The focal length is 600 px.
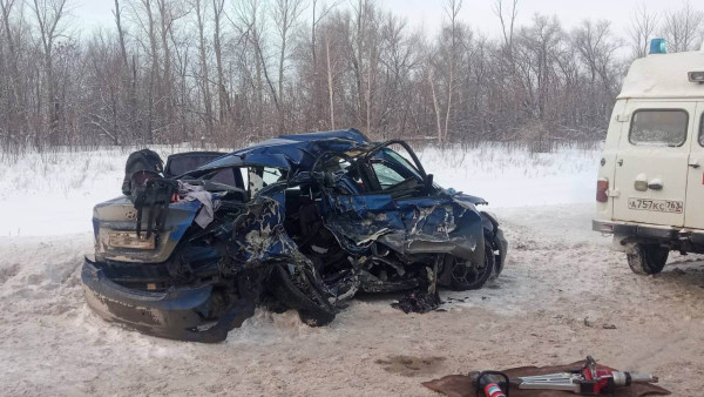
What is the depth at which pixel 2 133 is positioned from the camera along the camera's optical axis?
20.7m

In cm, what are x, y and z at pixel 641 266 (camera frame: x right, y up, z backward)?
(347, -81, -718)

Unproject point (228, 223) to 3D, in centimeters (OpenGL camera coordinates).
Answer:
(-101, -21, -486)

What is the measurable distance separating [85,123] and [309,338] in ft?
82.3

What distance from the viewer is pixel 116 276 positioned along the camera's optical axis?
4.97 metres

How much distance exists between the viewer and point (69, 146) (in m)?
21.5

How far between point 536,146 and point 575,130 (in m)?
7.20

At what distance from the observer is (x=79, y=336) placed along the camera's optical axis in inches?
193

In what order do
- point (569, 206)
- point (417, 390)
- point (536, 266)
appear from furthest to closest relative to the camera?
point (569, 206), point (536, 266), point (417, 390)

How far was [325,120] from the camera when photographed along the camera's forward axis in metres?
25.6

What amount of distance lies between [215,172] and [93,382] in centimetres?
241

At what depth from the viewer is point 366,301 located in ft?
20.0

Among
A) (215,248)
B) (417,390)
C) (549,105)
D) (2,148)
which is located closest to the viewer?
(417,390)

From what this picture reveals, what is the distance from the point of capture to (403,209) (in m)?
5.94

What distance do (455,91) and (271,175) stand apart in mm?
30044

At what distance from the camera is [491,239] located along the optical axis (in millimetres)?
6789

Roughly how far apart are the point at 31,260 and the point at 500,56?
36941 millimetres

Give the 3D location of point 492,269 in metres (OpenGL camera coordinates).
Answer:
(1.58, -0.80, -6.76)

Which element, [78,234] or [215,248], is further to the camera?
[78,234]

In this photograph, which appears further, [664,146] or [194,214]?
[664,146]

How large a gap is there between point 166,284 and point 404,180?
272cm

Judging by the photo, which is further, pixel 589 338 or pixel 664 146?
pixel 664 146

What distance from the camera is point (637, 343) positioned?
4945 mm
